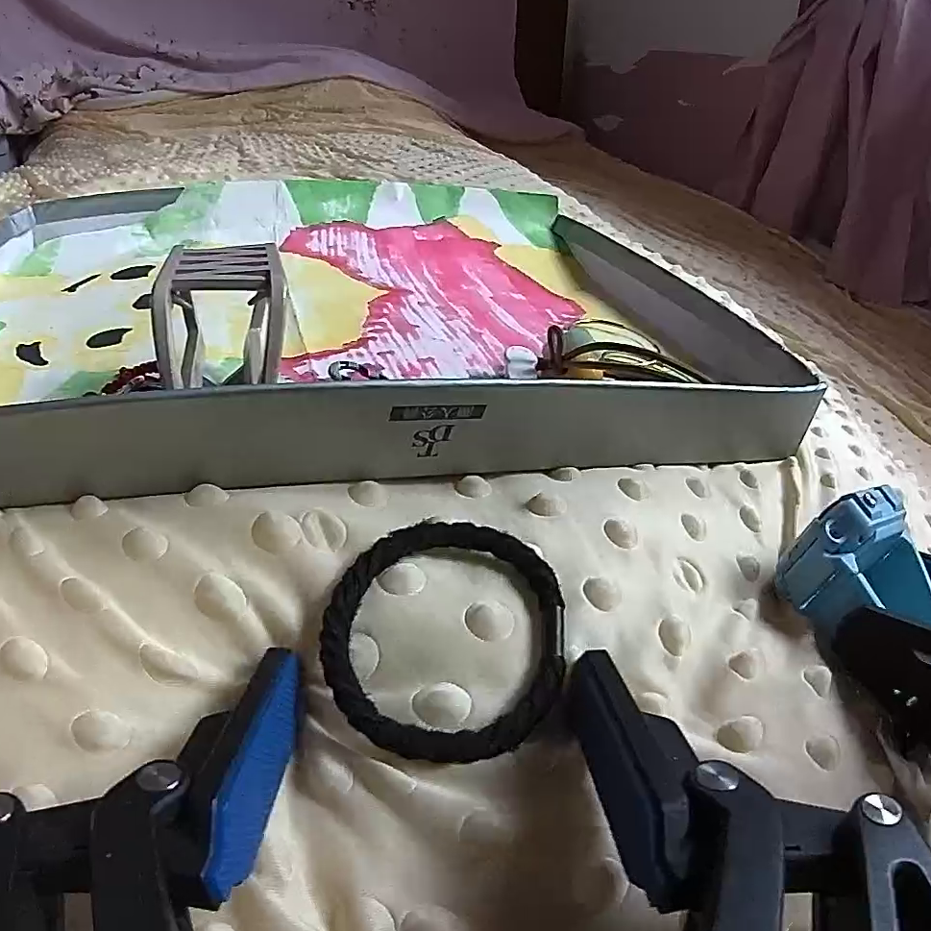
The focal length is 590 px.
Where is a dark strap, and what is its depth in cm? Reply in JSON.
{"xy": [497, 738], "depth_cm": 10.3}
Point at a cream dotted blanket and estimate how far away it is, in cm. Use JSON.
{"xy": [428, 928], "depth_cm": 7.7}
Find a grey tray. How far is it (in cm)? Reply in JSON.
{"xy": [331, 429], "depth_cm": 13.2}
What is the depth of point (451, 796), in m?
0.10
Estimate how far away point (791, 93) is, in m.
0.72
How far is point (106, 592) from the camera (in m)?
0.11
